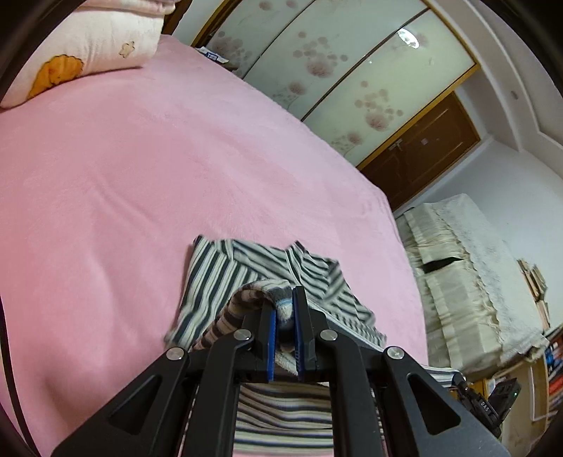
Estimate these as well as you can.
> closest to cam between the point at (383, 246) and the pink bed @ (141, 176)?
pink bed @ (141, 176)
> closest to cam between the point at (313, 63) and the point at (339, 256)?
point at (339, 256)
> closest to cam between the point at (384, 185) and the point at (219, 87)?
point at (219, 87)
> closest to cam between the point at (419, 88) and the point at (199, 144)?
point at (199, 144)
> What's the straight distance from the point at (219, 87) over to the pink bed @ (141, 176) (cm)? Leave out the unit.
75.6
> What is the distance between the point at (339, 256) and the point at (383, 246), measured point to point (cm)? Leave out the unit.
37.1
> How far are the point at (419, 88) and the point at (313, 63) from each other (cm)? Leave out the unit.
99.4
> Distance, the point at (199, 144) to the point at (384, 185) (cm)? Leave out the unit.
277.7
